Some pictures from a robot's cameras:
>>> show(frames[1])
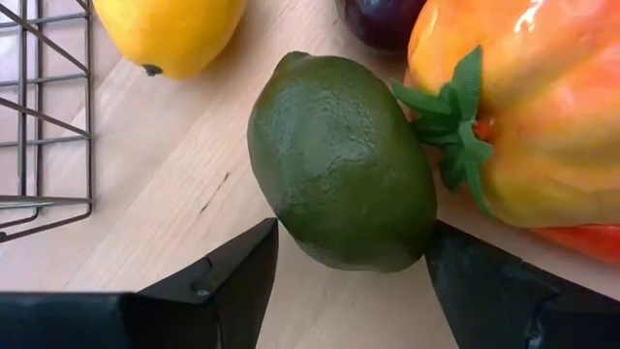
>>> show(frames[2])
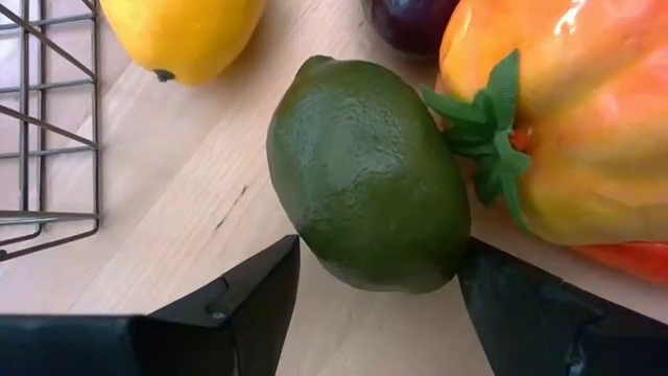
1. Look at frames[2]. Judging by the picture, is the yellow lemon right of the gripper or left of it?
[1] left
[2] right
1
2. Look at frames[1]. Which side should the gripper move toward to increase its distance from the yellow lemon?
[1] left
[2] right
2
